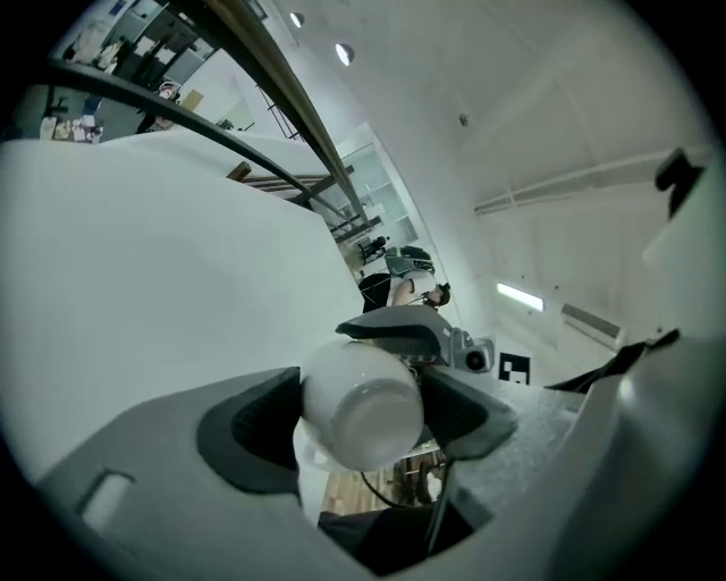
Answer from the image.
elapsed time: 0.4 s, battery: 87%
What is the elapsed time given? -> 0.4 s
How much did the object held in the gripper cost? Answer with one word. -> Unknown
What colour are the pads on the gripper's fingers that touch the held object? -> Black
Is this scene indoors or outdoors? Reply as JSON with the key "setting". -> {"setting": "indoors"}
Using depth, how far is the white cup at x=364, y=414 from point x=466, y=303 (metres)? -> The distance is about 5.21 m.
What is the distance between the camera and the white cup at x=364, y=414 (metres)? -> 0.06 m, roughly.
